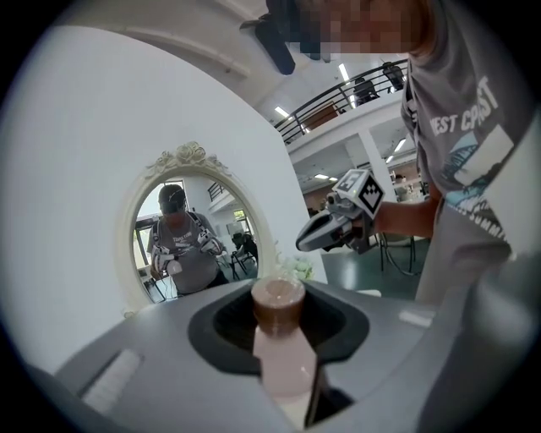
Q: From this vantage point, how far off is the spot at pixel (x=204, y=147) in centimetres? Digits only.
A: 42.1
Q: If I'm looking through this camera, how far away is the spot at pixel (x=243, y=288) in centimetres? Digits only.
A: 8.1
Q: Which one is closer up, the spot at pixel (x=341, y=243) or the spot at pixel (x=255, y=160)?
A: spot at pixel (x=341, y=243)
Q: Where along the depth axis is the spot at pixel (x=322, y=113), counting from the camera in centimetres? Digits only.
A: 262.5
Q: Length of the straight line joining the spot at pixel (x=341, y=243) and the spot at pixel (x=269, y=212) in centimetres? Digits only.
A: 42.3
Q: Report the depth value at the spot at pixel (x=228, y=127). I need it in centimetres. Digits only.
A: 56.5
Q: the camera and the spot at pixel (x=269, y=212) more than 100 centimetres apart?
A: no
